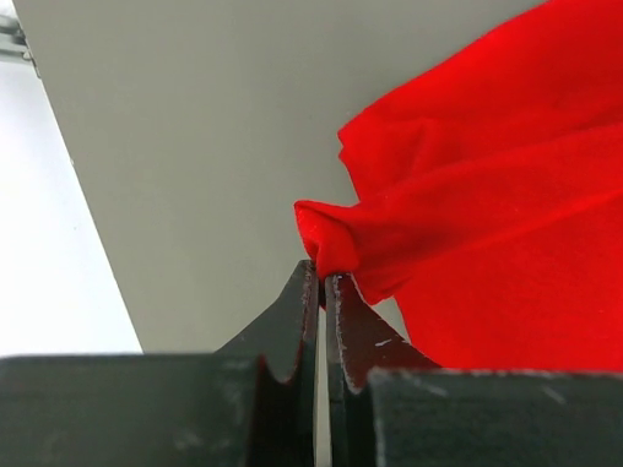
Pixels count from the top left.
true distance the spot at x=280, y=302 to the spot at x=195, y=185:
8.4 in
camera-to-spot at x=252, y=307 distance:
11.6 in
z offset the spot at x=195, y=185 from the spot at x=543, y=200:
4.8 in
